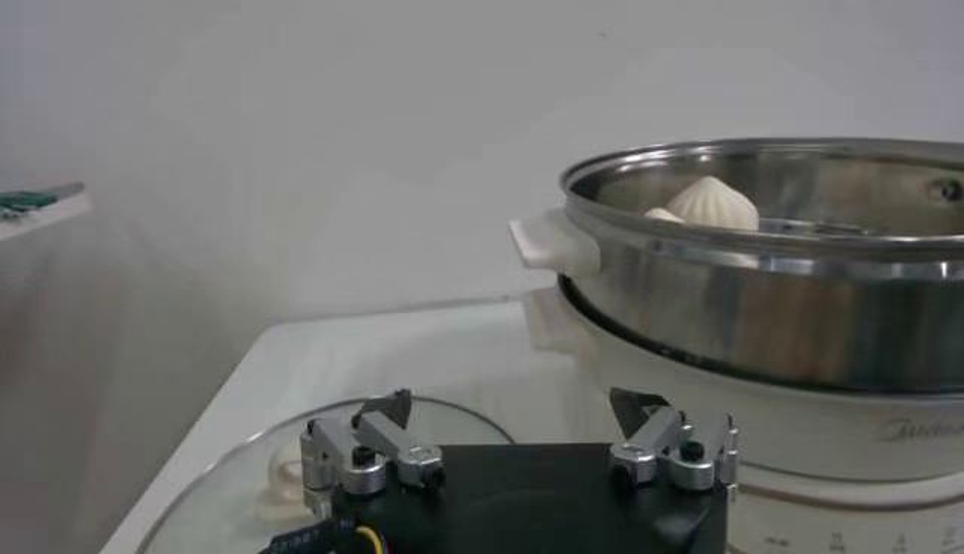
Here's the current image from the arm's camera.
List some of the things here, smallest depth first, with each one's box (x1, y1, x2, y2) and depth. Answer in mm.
white electric steamer pot: [511, 138, 964, 482], 214 mm
green object: [0, 191, 57, 212], 436 mm

